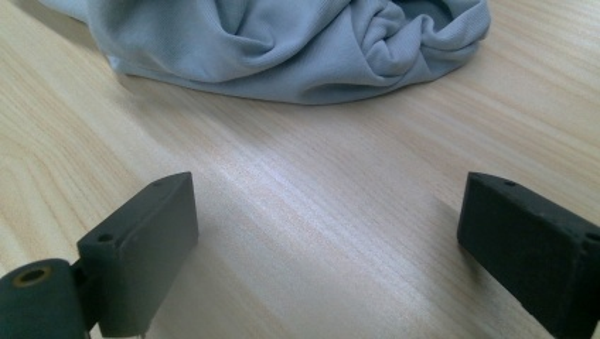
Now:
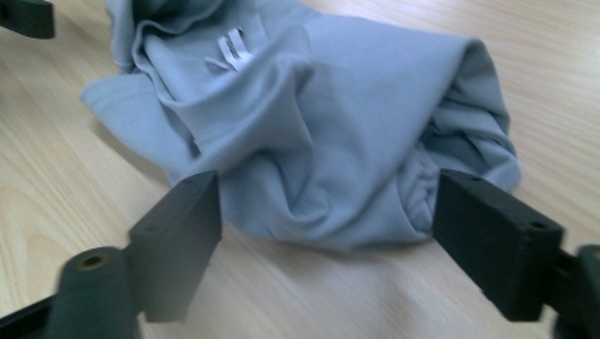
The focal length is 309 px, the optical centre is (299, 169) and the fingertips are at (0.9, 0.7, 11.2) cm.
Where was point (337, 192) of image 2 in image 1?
[282, 24]
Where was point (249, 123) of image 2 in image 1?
out of view
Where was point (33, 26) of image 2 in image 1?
out of view
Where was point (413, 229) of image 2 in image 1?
[371, 70]
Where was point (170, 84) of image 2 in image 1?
out of view
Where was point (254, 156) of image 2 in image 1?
out of view
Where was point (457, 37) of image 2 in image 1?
out of view
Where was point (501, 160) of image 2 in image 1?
[470, 5]
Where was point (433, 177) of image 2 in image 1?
[394, 16]
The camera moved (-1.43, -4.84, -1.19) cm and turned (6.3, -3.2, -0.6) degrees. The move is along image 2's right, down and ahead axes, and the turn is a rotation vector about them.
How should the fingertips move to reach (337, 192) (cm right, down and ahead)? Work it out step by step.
In image 1: (282, 24)
Lens distortion: small
Corrected for the turn = (282, 24) rotated by (-6.3, 3.2, 0.6) degrees = (301, 64)
Shift in y = 64 − 192 = -128 px
Pixels from centre = 64 − 169 = -105 px
Depth = (focal length × move down − pixels from centre × move ahead) / shift = (309 × (-4.84) − (-105) × (-1.19)) / (-128) = (-1495.56 − 124.95) / (-128) = -1620.51 / (-128) = 12.7 cm
Right of the camera = (x − centre x) × depth / focal length = (337 − 299) × 12.7 / 309 = 1.6 cm
Down from the camera = (y − centre y) × depth / focal length = (192 − 169) × 12.7 / 309 = 0.9 cm
Offset = (right, down, depth) − fingertips = (1.6, 0.9, 12.7) − (0.9, 0.7, 11.2) = (0.7, 0.2, 1.5) cm
Is that point where the fingertips would close? maybe
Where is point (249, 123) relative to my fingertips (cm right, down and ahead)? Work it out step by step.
In image 1: out of view, so can't triangulate
Depth by eye ≈ 9.7 cm
Right of the camera = (x − centre x) × depth / focal length = (249 − 299) × 9.7 / 309 = -1.6 cm
Down from the camera = (y − centre y) × depth / focal length = (123 − 169) × 9.7 / 309 = -1.4 cm
Offset = (right, down, depth) − fingertips = (-1.6, -1.4, 9.7) − (0.9, 0.7, 11.2) = (-2.5, -2.1, -1.5) cm
Is that point where the fingertips would close? no
